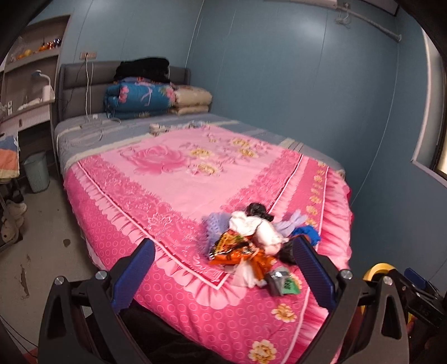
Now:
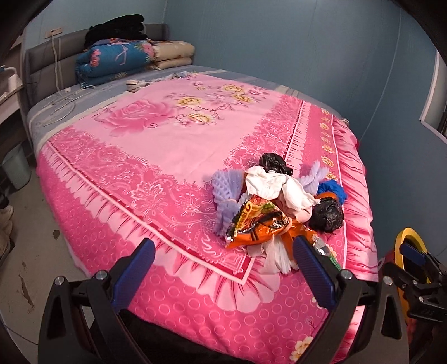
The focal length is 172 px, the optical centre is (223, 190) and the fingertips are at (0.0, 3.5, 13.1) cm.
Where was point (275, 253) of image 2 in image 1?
[243, 272]
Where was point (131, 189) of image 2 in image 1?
[148, 217]
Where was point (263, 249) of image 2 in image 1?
[235, 268]
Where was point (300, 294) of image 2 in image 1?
[261, 305]
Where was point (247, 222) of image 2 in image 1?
[225, 247]
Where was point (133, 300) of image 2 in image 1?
[137, 290]
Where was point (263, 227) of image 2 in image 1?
[236, 252]
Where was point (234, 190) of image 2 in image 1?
[222, 227]
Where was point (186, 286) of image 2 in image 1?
[177, 284]
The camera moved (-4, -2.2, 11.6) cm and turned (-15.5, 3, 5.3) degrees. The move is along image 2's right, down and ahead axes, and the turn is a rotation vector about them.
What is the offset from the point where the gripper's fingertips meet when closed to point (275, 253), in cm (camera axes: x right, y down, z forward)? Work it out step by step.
In image 1: (243, 272)
Lens distortion: small
Corrected for the turn = (243, 272) rotated by (15.5, -3, -5.3) degrees = (237, 219)
Disparity in x = 237 - 275 = -38 px
Pixels from centre = 237 - 223 = 14 px
Depth = (focal length * move right - pixels from centre * move ahead) / disparity = (172 * (-4) - 14 * 11.6) / (-38) = (-688 - 162.4) / (-38) = -850.4 / (-38) = 22.4 cm
Right of the camera ~ 7.3 cm
Down from the camera ~ 8.8 cm
From the fingertips = (right, down, depth) - fingertips = (7.3, 8.8, 22.4) - (0.0, 3.5, 13.1) = (7.3, 5.3, 9.3) cm
Between the fingers? no
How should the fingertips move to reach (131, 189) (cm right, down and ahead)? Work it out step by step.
In image 1: (148, 217)
Lens distortion: too large to triangulate
Depth by eye ~ 28.7 cm
Right of the camera ~ -17.1 cm
Down from the camera ~ -0.1 cm
From the fingertips = (right, down, depth) - fingertips = (-17.1, -0.1, 28.7) - (0.0, 3.5, 13.1) = (-17.1, -3.6, 15.6) cm
Between the fingers? no
